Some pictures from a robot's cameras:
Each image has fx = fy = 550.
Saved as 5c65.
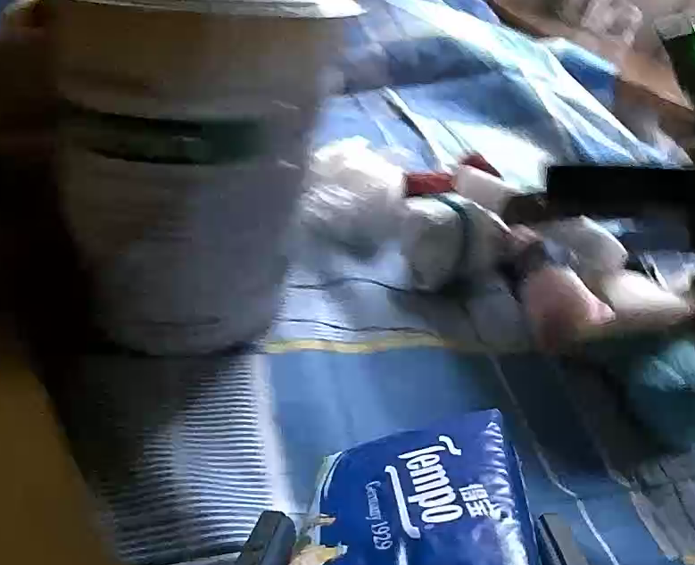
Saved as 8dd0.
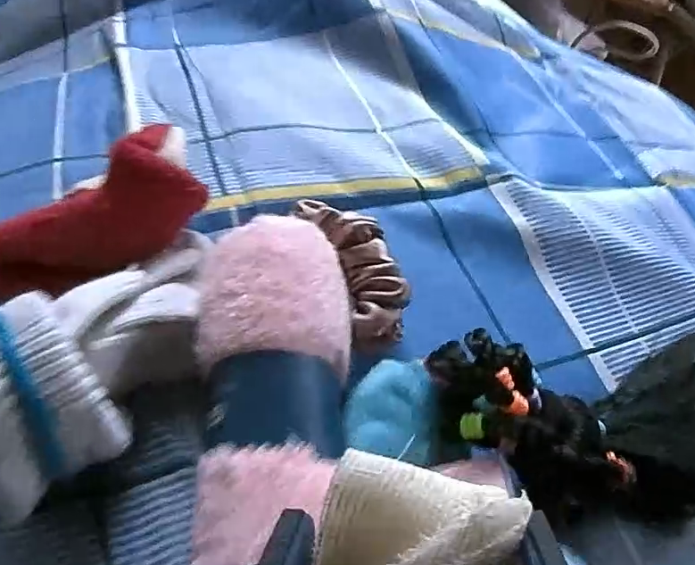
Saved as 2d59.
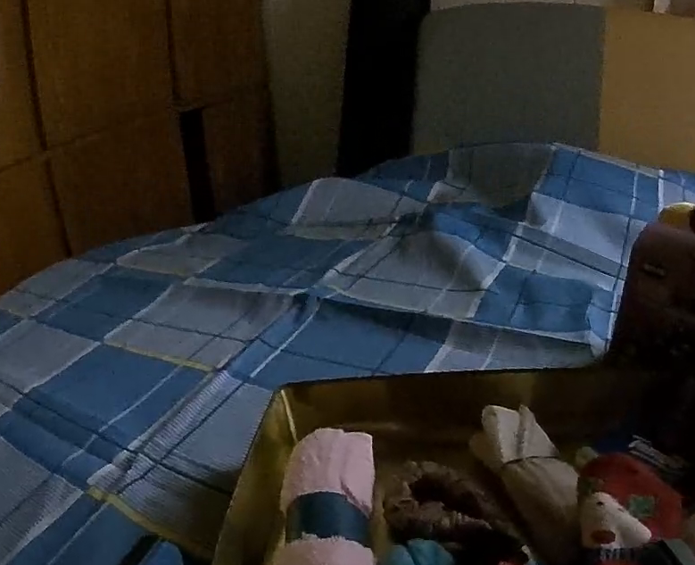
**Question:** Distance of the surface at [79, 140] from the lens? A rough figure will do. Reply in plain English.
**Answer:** 94 centimetres or so.

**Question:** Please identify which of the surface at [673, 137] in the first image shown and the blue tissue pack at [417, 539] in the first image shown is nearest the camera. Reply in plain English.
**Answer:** The blue tissue pack at [417, 539] in the first image shown is the nearer one.

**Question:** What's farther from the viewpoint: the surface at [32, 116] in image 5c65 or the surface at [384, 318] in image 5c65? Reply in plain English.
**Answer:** The more distant is the surface at [384, 318] in image 5c65.

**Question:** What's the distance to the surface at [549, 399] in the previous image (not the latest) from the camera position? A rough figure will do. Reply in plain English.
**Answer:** Depth: 16 centimetres.

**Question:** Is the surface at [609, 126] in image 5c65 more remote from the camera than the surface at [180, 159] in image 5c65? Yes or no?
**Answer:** yes

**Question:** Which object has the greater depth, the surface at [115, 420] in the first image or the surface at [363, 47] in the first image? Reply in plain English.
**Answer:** It's the surface at [363, 47] in the first image.

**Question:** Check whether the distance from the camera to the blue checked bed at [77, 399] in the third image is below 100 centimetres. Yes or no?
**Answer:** yes

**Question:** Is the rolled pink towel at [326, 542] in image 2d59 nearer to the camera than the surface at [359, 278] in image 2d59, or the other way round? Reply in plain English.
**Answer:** the rolled pink towel at [326, 542] in image 2d59

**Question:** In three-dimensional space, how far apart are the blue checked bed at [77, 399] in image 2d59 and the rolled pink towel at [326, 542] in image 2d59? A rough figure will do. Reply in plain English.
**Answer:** I get 32 centimetres.

